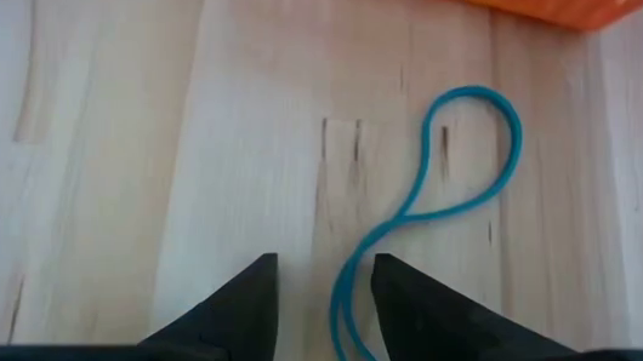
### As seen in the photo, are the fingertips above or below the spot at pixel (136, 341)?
above

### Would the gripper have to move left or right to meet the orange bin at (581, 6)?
right

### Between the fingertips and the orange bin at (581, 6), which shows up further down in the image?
the fingertips

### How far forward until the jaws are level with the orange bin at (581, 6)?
roughly 2.3 cm

